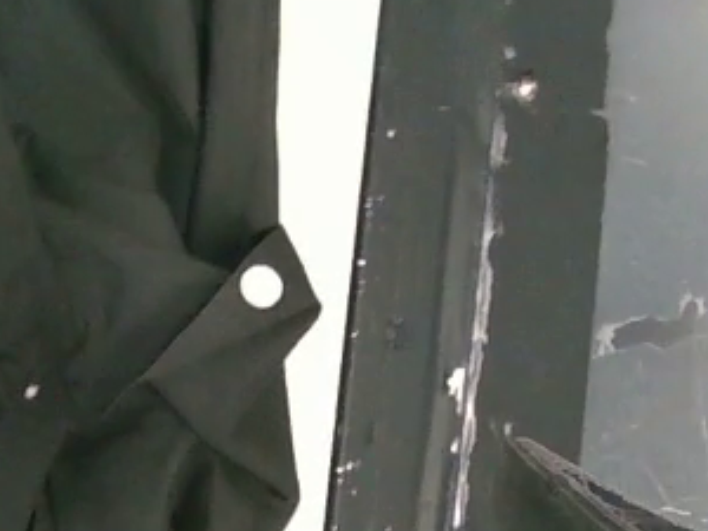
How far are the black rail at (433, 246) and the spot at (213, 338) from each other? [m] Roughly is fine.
roughly 0.18 meters
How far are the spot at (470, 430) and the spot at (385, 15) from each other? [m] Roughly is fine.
roughly 0.18 meters
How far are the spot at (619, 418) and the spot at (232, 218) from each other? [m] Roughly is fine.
roughly 0.26 meters
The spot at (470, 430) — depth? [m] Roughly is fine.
roughly 0.42 meters
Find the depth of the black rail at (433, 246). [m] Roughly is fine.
roughly 0.41 meters
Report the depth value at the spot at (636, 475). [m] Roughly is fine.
roughly 0.47 meters
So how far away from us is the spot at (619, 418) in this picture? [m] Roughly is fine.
roughly 0.46 meters
